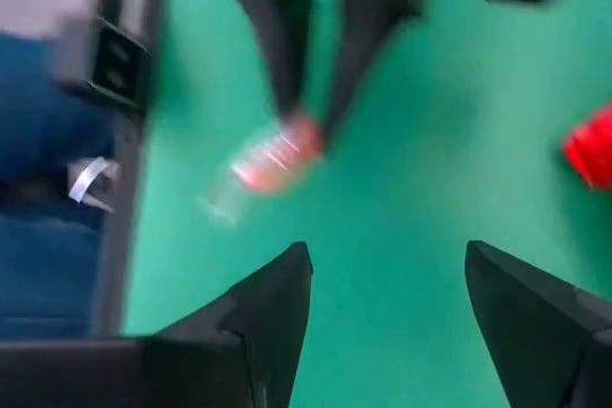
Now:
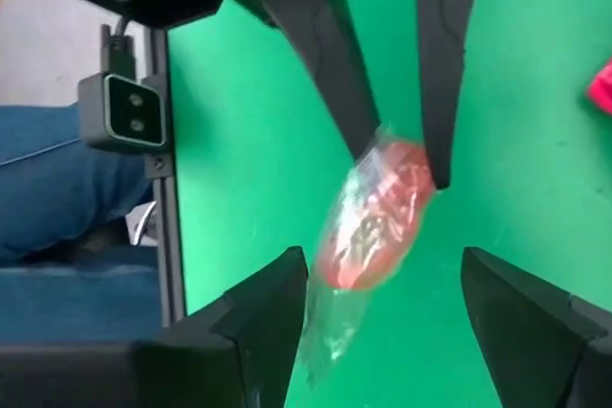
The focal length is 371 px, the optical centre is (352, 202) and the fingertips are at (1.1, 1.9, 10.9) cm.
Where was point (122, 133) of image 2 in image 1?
[98, 81]
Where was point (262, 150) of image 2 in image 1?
[241, 132]
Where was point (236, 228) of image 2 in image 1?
[197, 208]
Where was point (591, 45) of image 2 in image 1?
[572, 103]
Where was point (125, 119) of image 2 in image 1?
[103, 68]
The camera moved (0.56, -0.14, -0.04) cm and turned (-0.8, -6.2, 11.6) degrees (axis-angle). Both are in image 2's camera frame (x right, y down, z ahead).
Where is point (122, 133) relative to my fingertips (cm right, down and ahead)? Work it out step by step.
In image 1: (98, 81)
Lens distortion: small, but the point shifts too little to triangulate reliably
Depth by eye ≈ 23.8 cm
Right of the camera ≈ -14.9 cm
Down from the camera ≈ -4.5 cm
Offset = (right, down, depth) - fingertips = (-14.9, -4.5, 23.8) - (1.1, 1.9, 10.9) = (-16.0, -6.4, 12.9) cm
Between the fingers? no
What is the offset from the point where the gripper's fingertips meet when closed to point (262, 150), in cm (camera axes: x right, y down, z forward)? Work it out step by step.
In image 1: (241, 132)
Lens distortion: small
Without the rotation = (241, 132) rotated by (0.8, 6.2, -11.6) degrees = (271, 148)
Shift in x = 271 - 262 = 9 px, too small to triangulate
Depth by eye ≈ 25.5 cm
Right of the camera = (x - centre x) · depth / focal length = (262 - 352) · 25.5 / 371 = -6.2 cm
Down from the camera = (y - centre y) · depth / focal length = (150 - 202) · 25.5 / 371 = -3.6 cm
Offset = (right, down, depth) - fingertips = (-6.2, -3.6, 25.5) - (1.1, 1.9, 10.9) = (-7.3, -5.5, 14.6) cm
Between the fingers? no
